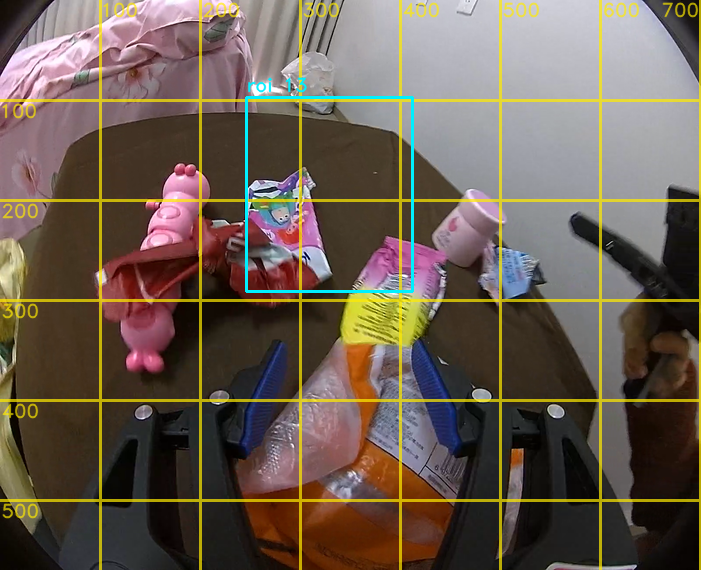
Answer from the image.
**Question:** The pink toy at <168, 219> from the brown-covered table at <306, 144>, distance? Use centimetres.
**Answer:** 22.2 cm

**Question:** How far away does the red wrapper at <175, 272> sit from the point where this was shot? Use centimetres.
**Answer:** 11.4 cm

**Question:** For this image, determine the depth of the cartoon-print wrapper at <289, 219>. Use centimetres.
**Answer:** 19.9 cm

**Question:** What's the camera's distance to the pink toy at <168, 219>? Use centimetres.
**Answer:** 14.2 cm

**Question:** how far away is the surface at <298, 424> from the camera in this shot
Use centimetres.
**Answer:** 9.4 cm

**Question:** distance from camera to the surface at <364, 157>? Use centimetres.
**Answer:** 34.1 cm

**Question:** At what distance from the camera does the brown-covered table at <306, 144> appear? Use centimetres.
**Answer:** 30.9 cm

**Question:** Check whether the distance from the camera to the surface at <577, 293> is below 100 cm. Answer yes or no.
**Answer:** Yes

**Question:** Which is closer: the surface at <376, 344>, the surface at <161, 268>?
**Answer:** The surface at <161, 268>

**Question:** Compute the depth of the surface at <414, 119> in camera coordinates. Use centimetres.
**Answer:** 97.7 cm

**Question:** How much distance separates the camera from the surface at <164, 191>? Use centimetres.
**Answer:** 15.5 cm

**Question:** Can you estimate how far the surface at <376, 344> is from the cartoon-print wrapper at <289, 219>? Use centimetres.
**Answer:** 11.5 cm

